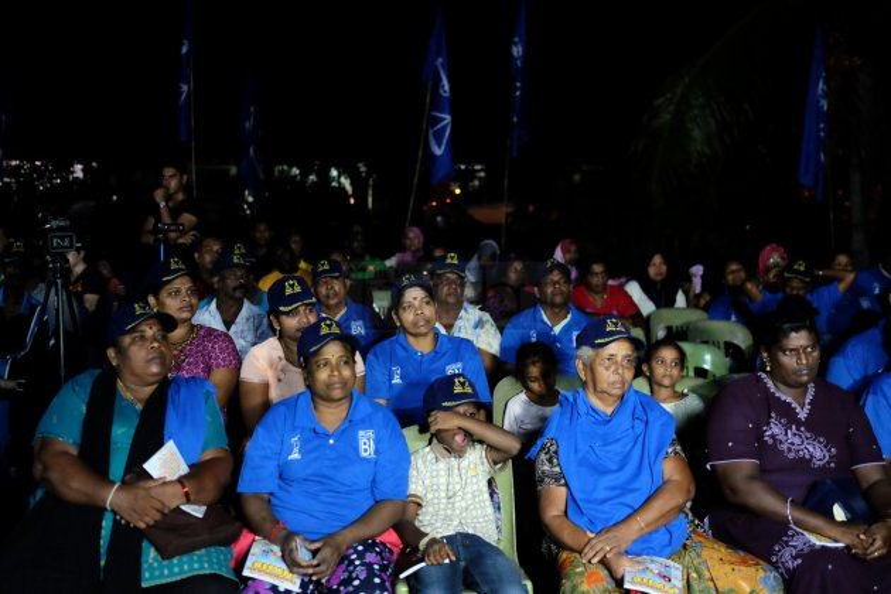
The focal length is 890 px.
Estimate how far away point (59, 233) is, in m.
6.035
